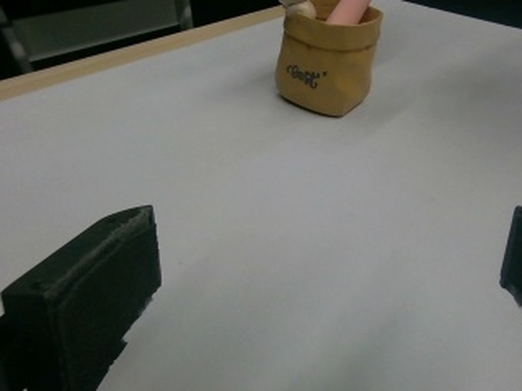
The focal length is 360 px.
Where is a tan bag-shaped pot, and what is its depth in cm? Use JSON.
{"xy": [328, 52], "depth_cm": 26.8}
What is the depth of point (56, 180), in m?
0.231
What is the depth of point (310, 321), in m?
0.168
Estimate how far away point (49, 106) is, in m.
0.298
